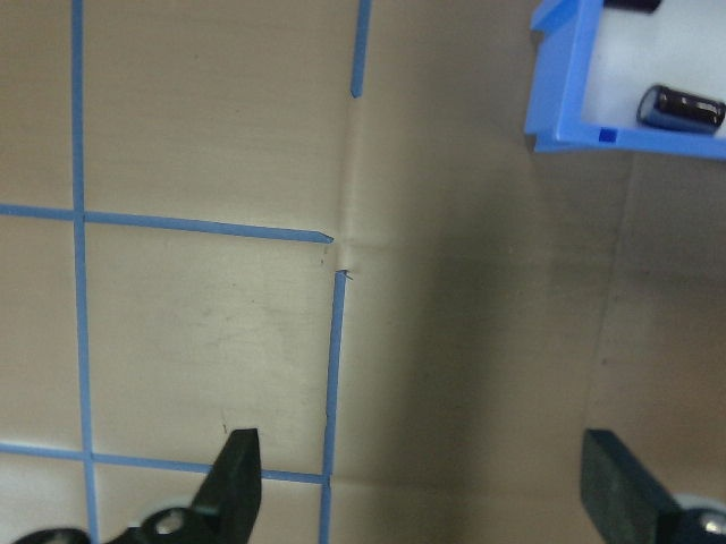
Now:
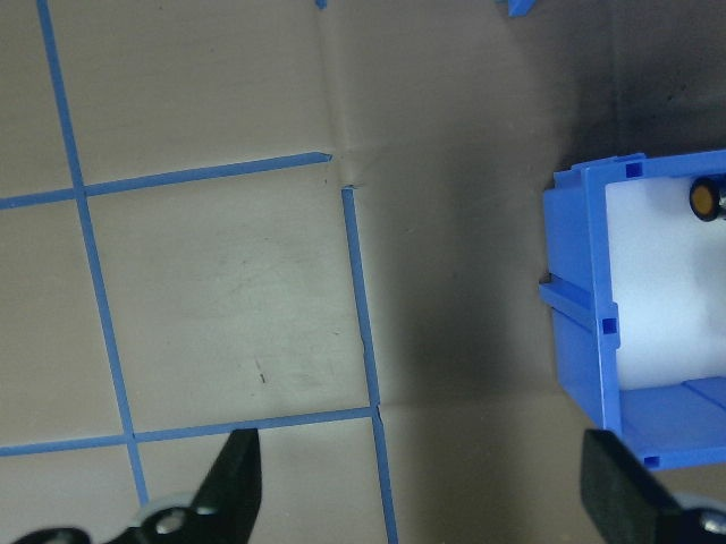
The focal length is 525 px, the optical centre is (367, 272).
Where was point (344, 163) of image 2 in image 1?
[343, 248]
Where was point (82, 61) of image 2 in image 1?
[105, 91]
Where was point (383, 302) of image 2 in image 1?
[354, 384]
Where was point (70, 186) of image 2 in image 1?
[71, 208]
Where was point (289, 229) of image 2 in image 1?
[278, 298]
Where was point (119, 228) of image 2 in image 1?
[112, 260]
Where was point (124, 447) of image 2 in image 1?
[80, 463]
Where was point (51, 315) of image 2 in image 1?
[29, 326]
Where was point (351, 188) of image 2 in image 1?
[345, 273]
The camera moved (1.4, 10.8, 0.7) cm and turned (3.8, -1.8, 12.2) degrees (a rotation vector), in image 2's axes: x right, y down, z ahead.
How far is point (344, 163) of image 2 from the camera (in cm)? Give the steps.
Match in image 1: (343, 248)
Lens distortion: small
Without the rotation = (343, 248) rotated by (-3.8, 1.8, -12.2) degrees = (359, 286)
Disparity in y = 286 − 163 = 123 px
Pixels from centre = 286 − 272 = 14 px
Depth = (focal length × move down − pixels from centre × move ahead) / disparity = (525 × 10.8 − 14 × 0.7) / 123 = (5670 − 9.8) / 123 = 5660.2 / 123 = 46.0 cm
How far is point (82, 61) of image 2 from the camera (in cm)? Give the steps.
Match in image 1: (105, 91)
Lens distortion: small
Without the rotation = (105, 91) rotated by (-3.8, 1.8, -12.2) degrees = (102, 187)
Disparity in y = 187 − 61 = 126 px
Pixels from centre = 187 − 272 = -85 px
Depth = (focal length × move down − pixels from centre × move ahead) / disparity = (525 × 10.8 − (-85) × 0.7) / 126 = (5670 − (-59.5)) / 126 = 5729.5 / 126 = 45.5 cm
